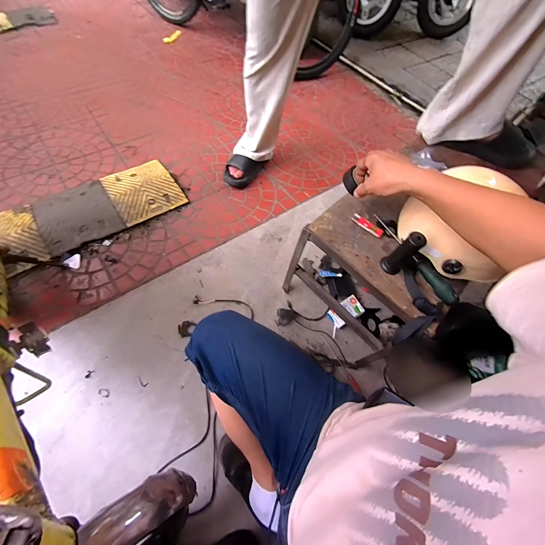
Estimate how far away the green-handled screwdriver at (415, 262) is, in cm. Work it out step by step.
Opposite edges: (399, 243), (455, 304)
Physical span across the view ~ 18.8 cm
Span in pixels = sqrt((455 - 399)**2 + (304 - 243)**2) = 83 px
Focal length ~ 270 px
Depth = focal length * physical span / span in pixels = 270 * 18.8 / 83 = 61.2 cm
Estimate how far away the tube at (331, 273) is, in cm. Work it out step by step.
Opposite edges: (317, 271), (342, 276)
Physical span across the view ~ 9.0 cm
Span in pixels = sqrt((342 - 317)**2 + (276 - 271)**2) = 25 px
Depth = focal length * physical span / span in pixels = 270 * 9.0 / 25 = 97.2 cm
